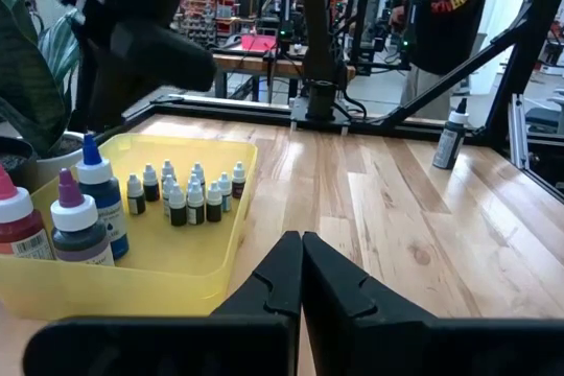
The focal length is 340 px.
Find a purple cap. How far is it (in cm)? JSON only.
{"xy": [70, 198], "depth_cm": 22.2}
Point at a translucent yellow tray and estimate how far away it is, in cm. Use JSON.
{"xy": [168, 280], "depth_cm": 21.7}
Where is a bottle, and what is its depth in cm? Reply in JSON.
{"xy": [15, 230], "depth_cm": 23.2}
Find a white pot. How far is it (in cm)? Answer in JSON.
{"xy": [49, 166], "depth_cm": 34.1}
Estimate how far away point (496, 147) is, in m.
0.702
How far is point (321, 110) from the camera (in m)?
0.714
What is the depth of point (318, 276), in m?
0.080
